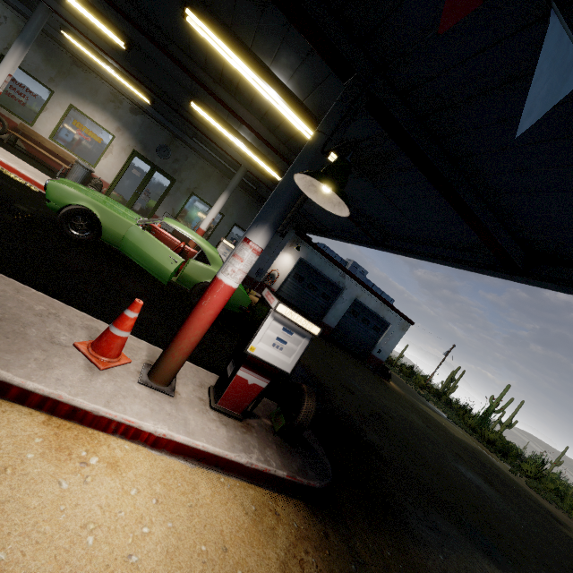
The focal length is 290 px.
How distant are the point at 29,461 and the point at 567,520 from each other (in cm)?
2812

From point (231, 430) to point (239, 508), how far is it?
78cm

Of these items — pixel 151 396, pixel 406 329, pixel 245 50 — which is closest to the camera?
pixel 151 396

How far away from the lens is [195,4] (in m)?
3.77

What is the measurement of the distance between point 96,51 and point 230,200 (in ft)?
21.4

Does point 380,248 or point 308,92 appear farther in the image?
point 380,248

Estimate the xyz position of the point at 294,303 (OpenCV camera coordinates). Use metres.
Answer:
(0.45, 0.98, 16.94)

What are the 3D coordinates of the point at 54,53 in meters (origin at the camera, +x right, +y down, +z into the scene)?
(-8.46, -8.49, 10.43)

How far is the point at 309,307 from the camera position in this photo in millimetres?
17297

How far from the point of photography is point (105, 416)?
243cm

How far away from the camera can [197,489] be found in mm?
2559

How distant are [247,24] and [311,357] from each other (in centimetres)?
909

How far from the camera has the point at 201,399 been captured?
3.45m

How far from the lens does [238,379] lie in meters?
3.39

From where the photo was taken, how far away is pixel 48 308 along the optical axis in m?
3.17

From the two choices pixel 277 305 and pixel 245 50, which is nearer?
pixel 277 305

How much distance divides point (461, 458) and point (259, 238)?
1437 centimetres

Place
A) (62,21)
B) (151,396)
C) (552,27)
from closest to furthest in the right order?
(552,27) → (151,396) → (62,21)

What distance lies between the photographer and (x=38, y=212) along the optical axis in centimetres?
618

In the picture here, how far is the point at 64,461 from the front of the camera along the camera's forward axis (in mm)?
2043

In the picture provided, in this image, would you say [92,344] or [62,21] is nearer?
[92,344]

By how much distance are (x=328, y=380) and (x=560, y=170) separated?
25.2ft

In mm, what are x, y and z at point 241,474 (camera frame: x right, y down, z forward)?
(-473, 1970, 2994)
